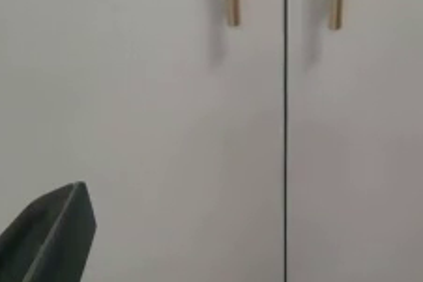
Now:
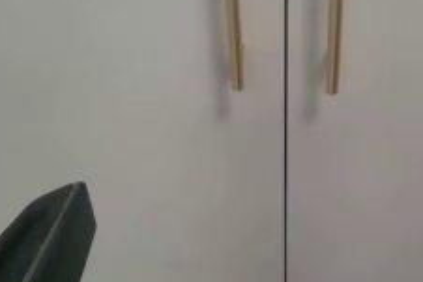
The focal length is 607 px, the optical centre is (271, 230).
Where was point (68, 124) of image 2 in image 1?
[53, 69]
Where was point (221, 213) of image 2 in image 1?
[217, 170]
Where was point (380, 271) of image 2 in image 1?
[385, 235]
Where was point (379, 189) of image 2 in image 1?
[384, 142]
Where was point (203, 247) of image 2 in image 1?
[197, 208]
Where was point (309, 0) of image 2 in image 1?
out of view
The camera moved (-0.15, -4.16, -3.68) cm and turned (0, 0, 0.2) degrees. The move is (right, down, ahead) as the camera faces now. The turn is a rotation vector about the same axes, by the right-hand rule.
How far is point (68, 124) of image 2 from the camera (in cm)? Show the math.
Match in image 1: (53, 69)
Lens distortion: small
Without the rotation = (53, 69) rotated by (0, 0, -0.2) degrees = (52, 70)
Disparity in y = 70 - 124 = -54 px
Pixels from centre = 70 - 230 = -160 px
Depth = (focal length * move down - pixels from centre * move ahead) / disparity = (607 * (-4.16) - (-160) * (-3.68)) / (-54) = (-2525.12 - 588.8) / (-54) = -3113.92 / (-54) = 57.7 cm
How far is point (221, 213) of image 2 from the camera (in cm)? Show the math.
Match in image 1: (217, 170)
Lens distortion: small
Without the rotation = (217, 170) rotated by (0, 0, -0.2) degrees = (217, 170)
Disparity in y = 170 - 213 = -43 px
Pixels from centre = 170 - 230 = -60 px
Depth = (focal length * move down - pixels from centre * move ahead) / disparity = (607 * (-4.16) - (-60) * (-3.68)) / (-43) = (-2525.12 - 220.8) / (-43) = -2745.92 / (-43) = 63.9 cm
